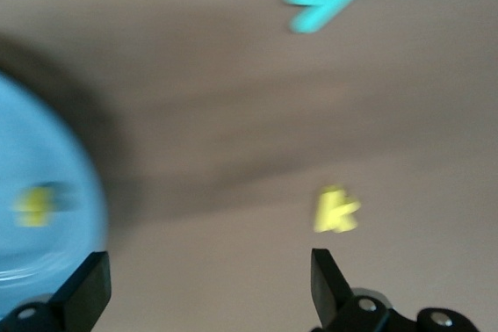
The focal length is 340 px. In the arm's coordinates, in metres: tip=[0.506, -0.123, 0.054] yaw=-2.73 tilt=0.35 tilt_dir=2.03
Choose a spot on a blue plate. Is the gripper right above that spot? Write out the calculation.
Blue plate: at (3, 176)
Where the gripper would land: (215, 180)
Error right in the picture ≈ -0.131 m
Error up in the picture ≈ 0.012 m
Picture right, in the arm's axes = (cos(yaw), sin(yaw)) = (cos(-2.73), sin(-2.73)) = (-0.916, -0.400)
Picture up, in the arm's axes = (-sin(yaw), cos(yaw)) = (0.400, -0.916)
Move = error right × picture right + error up × picture up = -0.131 × (-0.916, -0.400) + 0.012 × (0.400, -0.916) = (0.125, 0.041) m
Goal = tip + move = (0.506, -0.123) + (0.125, 0.041) = (0.631, -0.082) m
Length of the move = √(0.125² + 0.041²) = 0.132 m
Lined up (within 0.02 m)? 0.132 ≥ 0.02, so no
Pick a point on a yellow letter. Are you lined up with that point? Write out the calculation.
Yellow letter: at (35, 205)
Where the gripper would land: (215, 180)
Error right in the picture ≈ -0.113 m
Error up in the picture ≈ -0.006 m
Picture right, in the arm's axes = (cos(yaw), sin(yaw)) = (cos(-2.73), sin(-2.73)) = (-0.916, -0.400)
Picture up, in the arm's axes = (-sin(yaw), cos(yaw)) = (0.400, -0.916)
Move = error right × picture right + error up × picture up = -0.113 × (-0.916, -0.400) + (-0.006) × (0.400, -0.916) = (0.101, 0.051) m
Goal = tip + move = (0.506, -0.123) + (0.101, 0.051) = (0.607, -0.072) m
Length of the move = √(0.101² + 0.051²) = 0.113 m
Lined up (within 0.02 m)? 0.113 ≥ 0.02, so no
